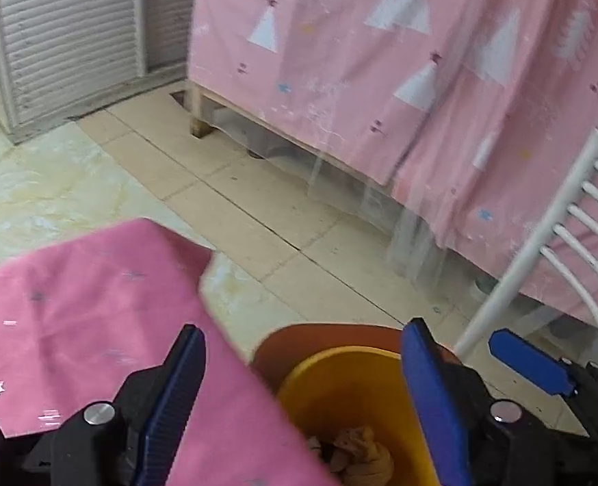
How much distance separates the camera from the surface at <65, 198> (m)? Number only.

1.401

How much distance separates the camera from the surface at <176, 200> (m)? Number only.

1.470

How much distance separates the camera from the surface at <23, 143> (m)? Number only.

1.602

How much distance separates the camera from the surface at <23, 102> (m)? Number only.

1.511

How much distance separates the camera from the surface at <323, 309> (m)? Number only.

1.228

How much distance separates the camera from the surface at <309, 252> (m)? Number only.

1.382

